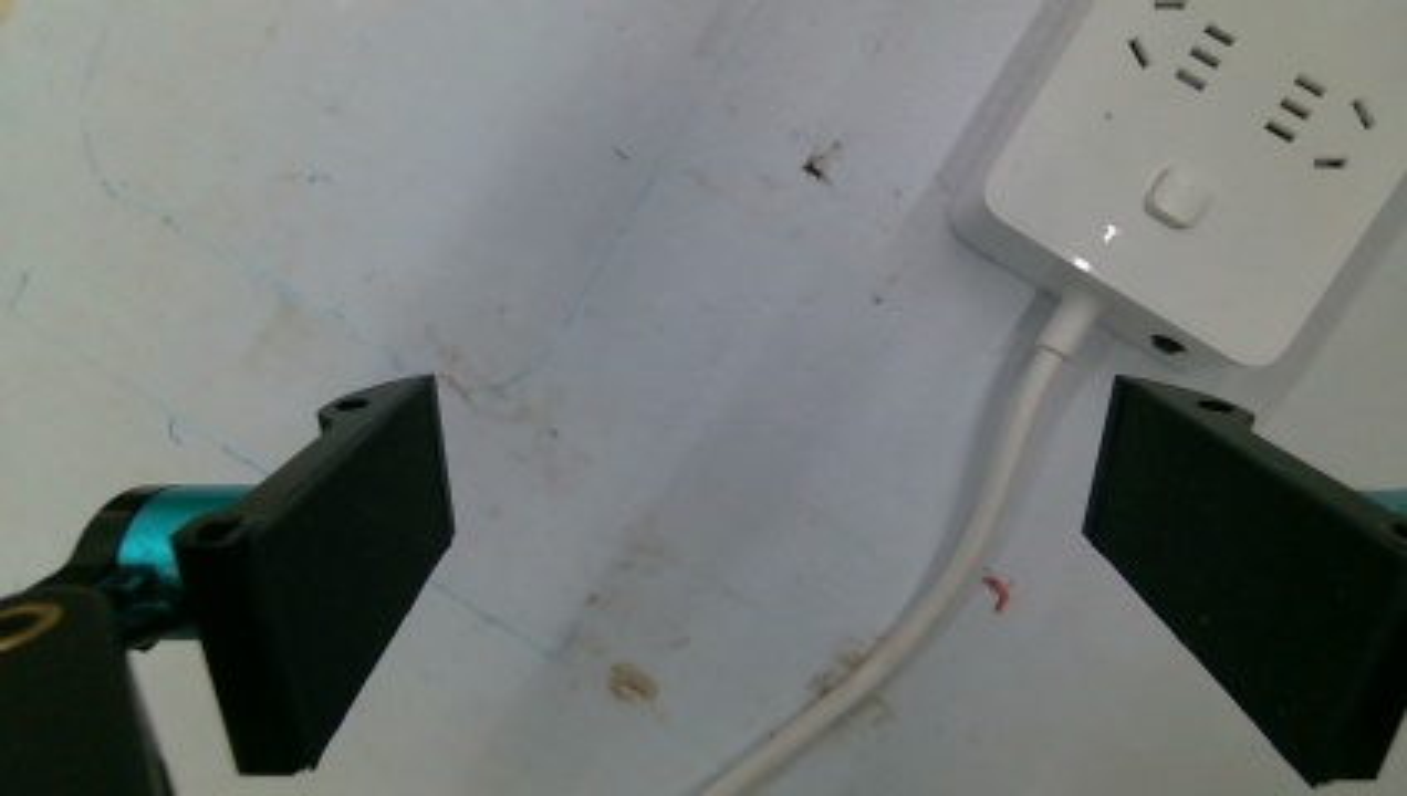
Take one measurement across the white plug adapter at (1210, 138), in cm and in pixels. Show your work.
Physical size ≈ 8.9 cm
Edges: (1056, 41), (1362, 234)
Apparent size = √((1362 - 1056)² + (234 - 41)²) = 362 px
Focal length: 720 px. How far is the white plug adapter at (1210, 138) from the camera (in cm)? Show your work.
Depth = focal length · physical size / apparent size = 720 · 8.9 / 362 = 17.7 cm
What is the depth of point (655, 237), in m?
0.217
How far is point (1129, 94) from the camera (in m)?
0.179
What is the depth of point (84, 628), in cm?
5.8
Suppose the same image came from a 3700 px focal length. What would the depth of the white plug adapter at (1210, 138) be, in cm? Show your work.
Depth = focal length · physical size / apparent size = 3700 · 8.9 / 362 = 91.0 cm
